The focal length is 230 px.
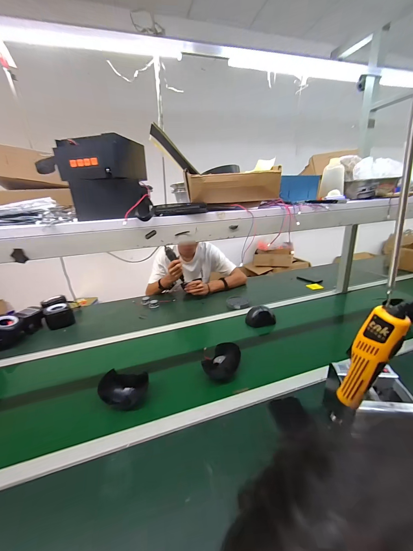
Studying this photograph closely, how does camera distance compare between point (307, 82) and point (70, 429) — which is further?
point (307, 82)

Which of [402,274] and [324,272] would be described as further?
[402,274]

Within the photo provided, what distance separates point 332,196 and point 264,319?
0.542m

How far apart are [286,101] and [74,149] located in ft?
3.789

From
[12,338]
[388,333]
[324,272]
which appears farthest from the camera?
[324,272]

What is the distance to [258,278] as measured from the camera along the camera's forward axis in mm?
1607

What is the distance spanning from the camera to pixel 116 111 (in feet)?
2.966

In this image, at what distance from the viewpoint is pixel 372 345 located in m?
0.309

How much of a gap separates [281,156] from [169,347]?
1.270m

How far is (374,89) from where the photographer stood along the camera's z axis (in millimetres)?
968

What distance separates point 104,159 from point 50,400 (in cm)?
86.7

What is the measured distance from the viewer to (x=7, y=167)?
0.507m

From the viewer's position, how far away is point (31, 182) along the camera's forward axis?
54.7 cm

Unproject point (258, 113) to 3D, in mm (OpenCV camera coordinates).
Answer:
(271, -840, 1176)

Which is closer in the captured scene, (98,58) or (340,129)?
(98,58)

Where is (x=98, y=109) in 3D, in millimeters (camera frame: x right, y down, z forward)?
(-421, -651, 887)

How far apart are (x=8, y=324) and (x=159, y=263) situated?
0.780 metres

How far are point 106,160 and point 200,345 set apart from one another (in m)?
1.158

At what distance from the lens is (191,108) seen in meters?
1.096

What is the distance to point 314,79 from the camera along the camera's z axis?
1068mm

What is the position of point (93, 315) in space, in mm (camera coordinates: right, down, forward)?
(-592, 207, 1185)

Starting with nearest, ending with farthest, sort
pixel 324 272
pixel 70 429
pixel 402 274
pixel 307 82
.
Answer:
pixel 70 429, pixel 307 82, pixel 324 272, pixel 402 274

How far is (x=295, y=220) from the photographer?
0.505 meters
